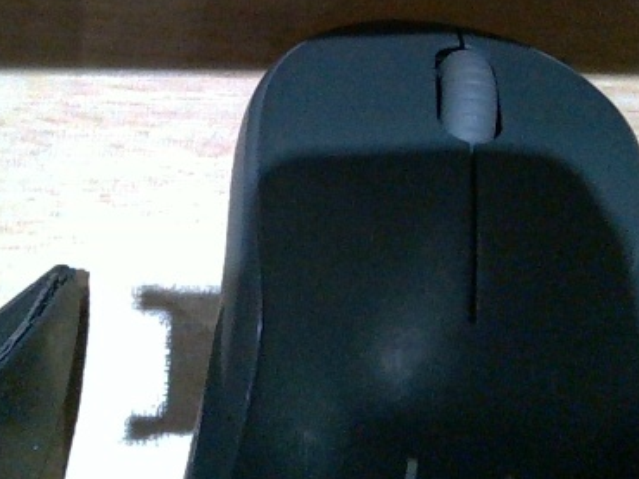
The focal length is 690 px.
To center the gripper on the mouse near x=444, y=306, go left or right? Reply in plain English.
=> To line up with the mouse near x=444, y=306, the gripper must shift right.
